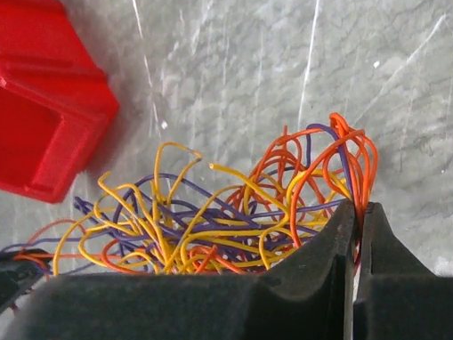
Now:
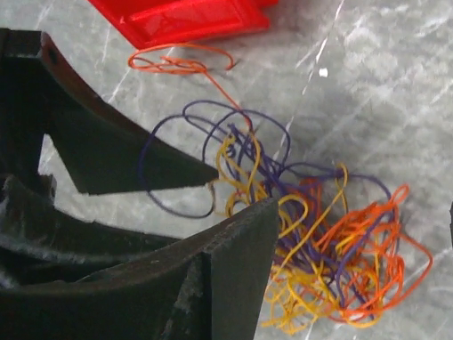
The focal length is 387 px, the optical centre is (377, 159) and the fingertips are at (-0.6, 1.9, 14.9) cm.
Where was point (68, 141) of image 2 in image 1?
out of view
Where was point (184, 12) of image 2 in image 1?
[53, 152]
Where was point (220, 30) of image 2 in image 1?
[82, 147]
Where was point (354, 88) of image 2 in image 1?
[184, 117]
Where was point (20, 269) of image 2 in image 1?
out of view
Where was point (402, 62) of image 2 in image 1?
[196, 76]
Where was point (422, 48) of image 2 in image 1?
[199, 58]
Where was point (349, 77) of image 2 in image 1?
[177, 114]
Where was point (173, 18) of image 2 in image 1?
[51, 162]
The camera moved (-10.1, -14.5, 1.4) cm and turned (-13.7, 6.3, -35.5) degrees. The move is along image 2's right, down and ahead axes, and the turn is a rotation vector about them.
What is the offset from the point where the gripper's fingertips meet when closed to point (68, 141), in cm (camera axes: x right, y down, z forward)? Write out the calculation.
In image 1: out of view, so can't triangulate
Estimated depth ≈ 19.6 cm
Right of the camera ≈ -15.8 cm
Down from the camera ≈ -0.9 cm
From the fingertips = (right, down, depth) - fingertips = (-15.8, -0.9, 19.6) - (-0.6, 1.9, 14.9) = (-15.2, -2.8, 4.7) cm
Is that point where the fingertips would close? no
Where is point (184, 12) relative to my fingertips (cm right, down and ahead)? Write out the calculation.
In image 1: (53, 152)
Lens distortion: small
Without the rotation = (53, 152) rotated by (13.7, -6.3, 35.5) degrees = (47, -190)
Disparity in y = -190 - 12 = -202 px
Pixels from centre = -190 - 159 = -349 px
Depth = (focal length * move down - pixels from centre * move ahead) / disparity = (387 * (-14.5) - (-349) * 1.4) / (-202) = (-5611.5 - (-488.6)) / (-202) = -5122.9 / (-202) = 25.4 cm
Right of the camera = (x - centre x) * depth / focal length = (184 - 377) * 25.4 / 387 = -12.7 cm
Down from the camera = (y - centre y) * depth / focal length = (12 - 159) * 25.4 / 387 = -9.6 cm
From the fingertips = (right, down, depth) - fingertips = (-12.7, -9.6, 25.4) - (-0.6, 1.9, 14.9) = (-12.1, -11.5, 10.5) cm
Is that point where the fingertips would close? no
